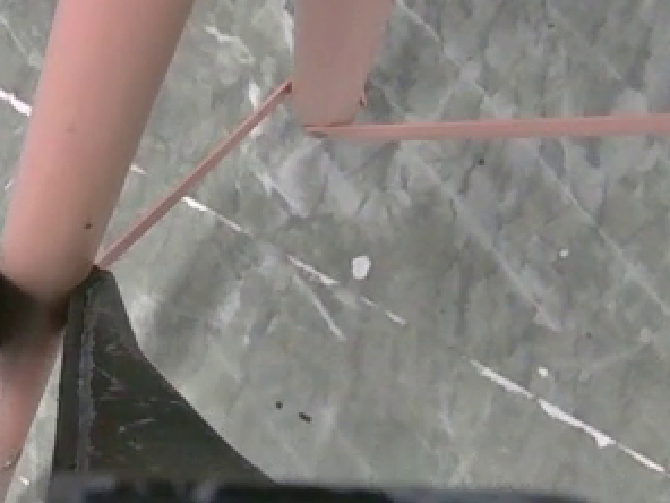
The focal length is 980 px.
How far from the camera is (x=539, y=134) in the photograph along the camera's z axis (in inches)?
12.85

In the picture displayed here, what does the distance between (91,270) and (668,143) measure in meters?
0.239

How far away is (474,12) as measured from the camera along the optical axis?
12.97 inches

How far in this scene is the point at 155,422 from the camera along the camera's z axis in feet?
0.286

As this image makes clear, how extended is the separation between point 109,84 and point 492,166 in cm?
22.5

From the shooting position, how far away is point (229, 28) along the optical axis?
0.325 meters

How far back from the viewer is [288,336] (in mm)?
316

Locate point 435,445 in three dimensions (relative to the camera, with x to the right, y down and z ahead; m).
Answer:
(0.028, 0.058, 0.316)

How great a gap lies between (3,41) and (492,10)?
16.3 centimetres

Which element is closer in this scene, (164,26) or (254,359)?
(164,26)

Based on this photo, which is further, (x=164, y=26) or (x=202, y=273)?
(x=202, y=273)

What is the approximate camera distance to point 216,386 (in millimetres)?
314

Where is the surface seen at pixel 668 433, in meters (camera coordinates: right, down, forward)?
(0.093, 0.052, 0.320)

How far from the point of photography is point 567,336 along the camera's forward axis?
32.1 centimetres

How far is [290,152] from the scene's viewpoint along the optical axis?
32.2cm

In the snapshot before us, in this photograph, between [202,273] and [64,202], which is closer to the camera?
[64,202]

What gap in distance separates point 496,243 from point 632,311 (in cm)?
4.3

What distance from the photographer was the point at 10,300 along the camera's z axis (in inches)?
4.68

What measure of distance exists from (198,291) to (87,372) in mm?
220

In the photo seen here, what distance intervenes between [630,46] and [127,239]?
6.66 inches

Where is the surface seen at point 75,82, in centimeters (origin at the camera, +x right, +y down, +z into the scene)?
(-3.0, -2.0, 11.2)
